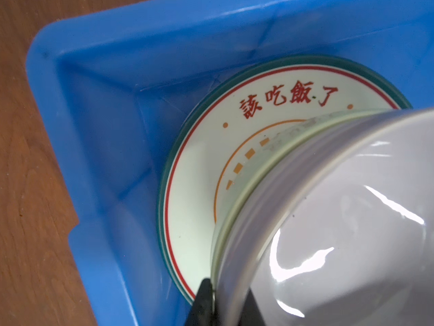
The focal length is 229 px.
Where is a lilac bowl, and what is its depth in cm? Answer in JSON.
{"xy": [399, 228], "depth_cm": 12.6}
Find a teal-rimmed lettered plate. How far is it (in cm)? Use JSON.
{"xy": [197, 171], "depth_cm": 16.0}
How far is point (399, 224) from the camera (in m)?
0.12
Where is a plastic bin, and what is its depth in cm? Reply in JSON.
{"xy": [56, 96], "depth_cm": 9.5}
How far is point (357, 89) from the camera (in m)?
0.16
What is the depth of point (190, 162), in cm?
15.6
